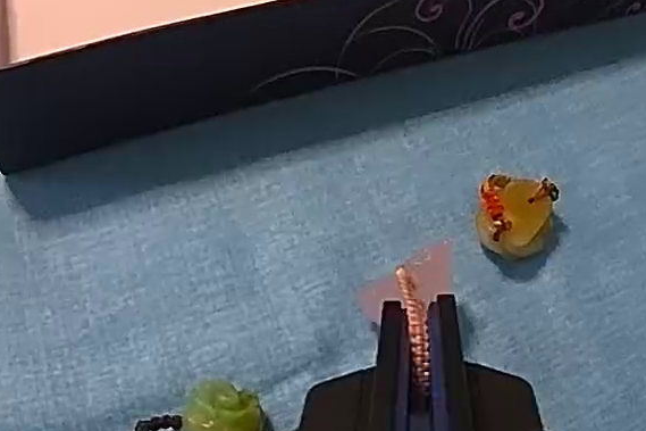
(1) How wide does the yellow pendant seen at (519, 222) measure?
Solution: 1.8 cm
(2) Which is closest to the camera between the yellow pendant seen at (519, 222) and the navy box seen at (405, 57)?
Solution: the yellow pendant
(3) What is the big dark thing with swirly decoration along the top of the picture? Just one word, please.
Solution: Box
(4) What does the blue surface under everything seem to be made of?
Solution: It seems to be made of woven fabric.
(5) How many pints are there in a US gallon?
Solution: There are eight pints in a US gallon.
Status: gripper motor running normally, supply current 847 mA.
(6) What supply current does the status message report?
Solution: 847 mA
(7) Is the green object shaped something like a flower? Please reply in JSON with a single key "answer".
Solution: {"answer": "yes"}
